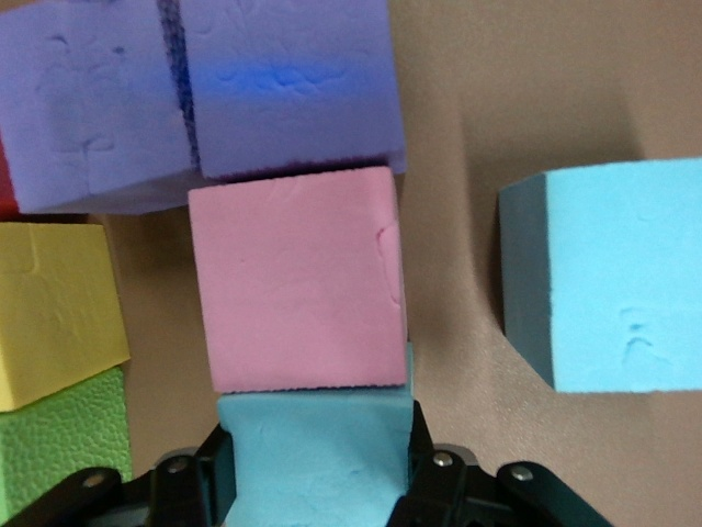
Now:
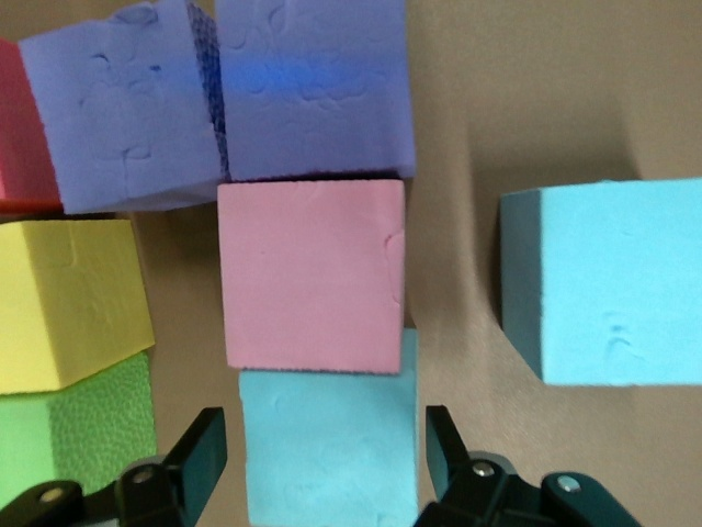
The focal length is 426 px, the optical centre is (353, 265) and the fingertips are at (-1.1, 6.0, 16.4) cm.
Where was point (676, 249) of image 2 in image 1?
[699, 235]
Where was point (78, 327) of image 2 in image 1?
[38, 340]
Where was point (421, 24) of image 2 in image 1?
[409, 10]
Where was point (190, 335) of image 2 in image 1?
[168, 348]
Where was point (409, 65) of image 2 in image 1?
[394, 44]
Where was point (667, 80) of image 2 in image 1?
[672, 63]
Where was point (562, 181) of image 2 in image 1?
[567, 165]
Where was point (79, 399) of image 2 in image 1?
[39, 420]
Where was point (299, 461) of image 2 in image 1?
[286, 498]
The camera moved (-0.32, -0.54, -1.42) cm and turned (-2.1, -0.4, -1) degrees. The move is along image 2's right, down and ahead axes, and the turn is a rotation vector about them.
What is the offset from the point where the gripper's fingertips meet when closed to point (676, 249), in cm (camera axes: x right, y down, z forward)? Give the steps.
In image 1: (699, 235)
Lens distortion: small
Corrected for the turn = (699, 235) rotated by (2.1, 0.4, 1) degrees = (706, 225)
Shift in x = 706 - 676 = 30 px
Pixels from centre = 706 - 353 = 353 px
Depth = (focal length * move right - pixels from centre * move ahead) / shift = (426 * (-0.32) - 353 * (-1.42)) / 30 = (-136.32 - (-501.26)) / 30 = 364.94 / 30 = 12.2 cm
Right of the camera ~ 9.4 cm
Down from the camera ~ -0.5 cm
From the fingertips = (right, down, depth) - fingertips = (9.4, -0.5, 12.2) - (-1.1, 6.0, 16.4) = (10.5, -6.5, -4.2) cm
If I closed now, would that point be between the fingertips? no
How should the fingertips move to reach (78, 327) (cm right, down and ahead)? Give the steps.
In image 1: (38, 340)
Lens distortion: small
Corrected for the turn = (38, 340) rotated by (2.1, 0.4, 1) degrees = (43, 318)
Shift in x = 43 - 78 = -35 px
Pixels from centre = 43 - 353 = -310 px
Depth = (focal length * move right - pixels from centre * move ahead) / shift = (426 * (-0.32) - (-310) * (-1.42)) / (-35) = (-136.32 - 440.2) / (-35) = -576.52 / (-35) = 16.5 cm
Right of the camera = (x - centre x) * depth / focal length = (78 - 353) * 16.5 / 426 = -10.7 cm
Down from the camera = (y - centre y) * depth / focal length = (327 - 265) * 16.5 / 426 = 2.4 cm
From the fingertips = (right, down, depth) - fingertips = (-10.7, 2.4, 16.5) - (-1.1, 6.0, 16.4) = (-9.6, -3.6, 0.1) cm
If I closed now, would that point be between the fingertips? no
